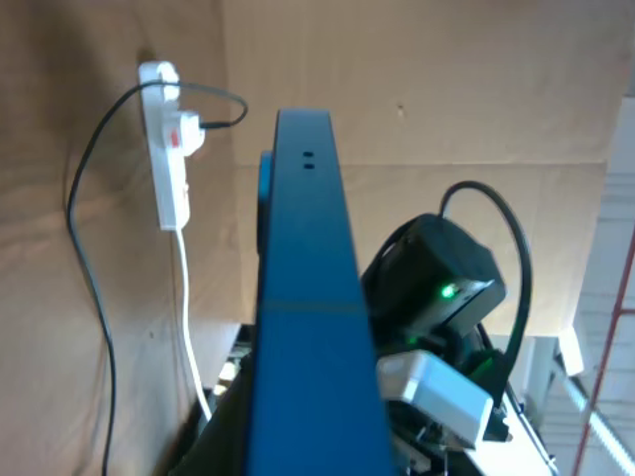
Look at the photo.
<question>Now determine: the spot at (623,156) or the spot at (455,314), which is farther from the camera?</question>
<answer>The spot at (623,156) is further away.</answer>
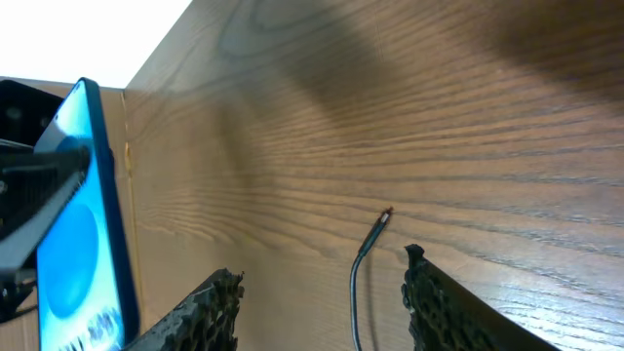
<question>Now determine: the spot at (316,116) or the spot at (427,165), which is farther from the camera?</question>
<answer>The spot at (316,116) is further away.</answer>
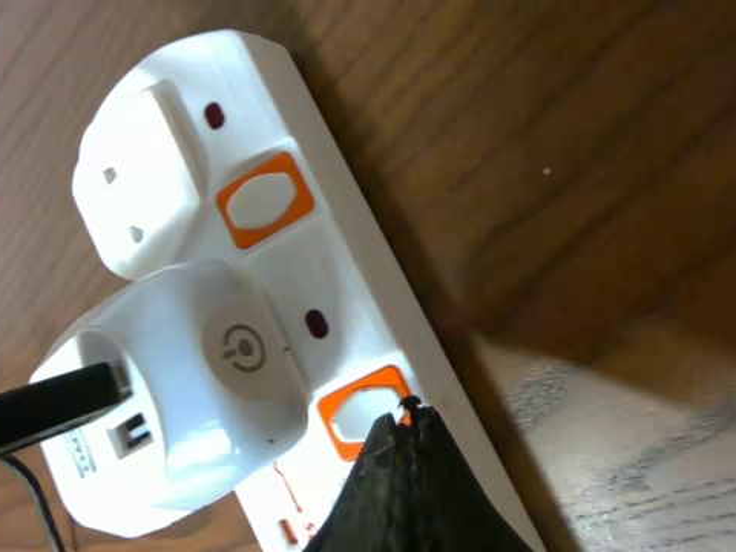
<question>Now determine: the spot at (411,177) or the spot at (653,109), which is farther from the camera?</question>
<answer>The spot at (411,177) is further away.</answer>
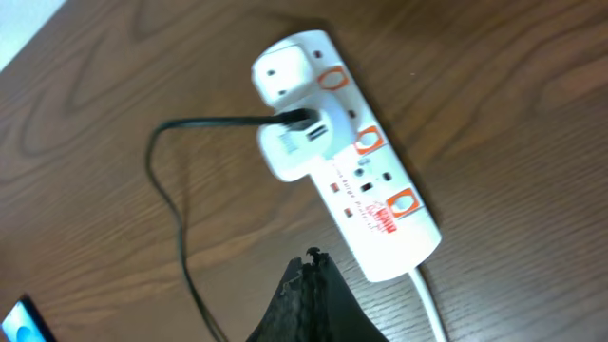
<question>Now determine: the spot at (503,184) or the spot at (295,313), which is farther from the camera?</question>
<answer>The spot at (503,184) is further away.</answer>
